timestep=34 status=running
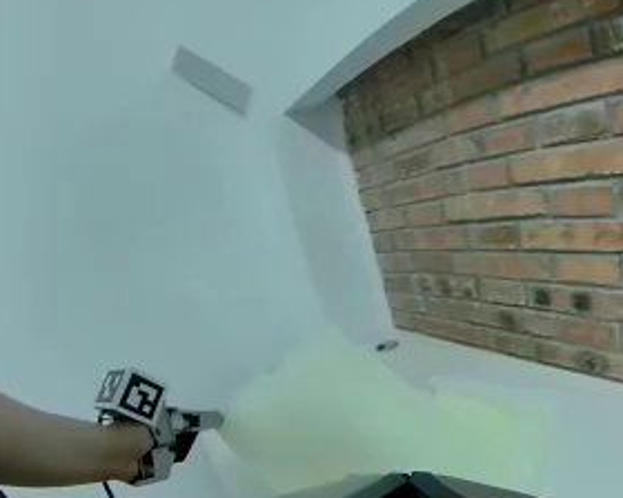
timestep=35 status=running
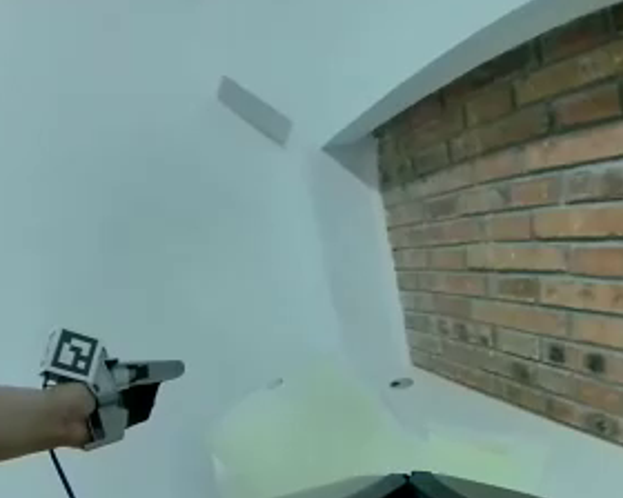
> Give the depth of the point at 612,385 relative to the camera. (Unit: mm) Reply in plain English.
Its depth is about 359mm.
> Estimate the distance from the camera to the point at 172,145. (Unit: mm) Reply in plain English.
Its depth is about 938mm.
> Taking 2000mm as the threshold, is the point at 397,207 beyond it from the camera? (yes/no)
No
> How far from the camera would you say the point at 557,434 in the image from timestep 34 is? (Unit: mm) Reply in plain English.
Roughly 357mm.
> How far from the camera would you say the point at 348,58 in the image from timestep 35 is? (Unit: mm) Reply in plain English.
Depth: 684mm.
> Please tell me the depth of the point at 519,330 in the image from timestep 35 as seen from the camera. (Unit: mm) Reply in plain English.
The point at 519,330 in the image from timestep 35 sits about 545mm away.
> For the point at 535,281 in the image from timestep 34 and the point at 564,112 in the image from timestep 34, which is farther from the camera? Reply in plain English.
I think the point at 535,281 in the image from timestep 34.
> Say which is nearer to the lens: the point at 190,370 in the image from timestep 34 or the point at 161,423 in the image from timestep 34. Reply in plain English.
That's the point at 161,423 in the image from timestep 34.
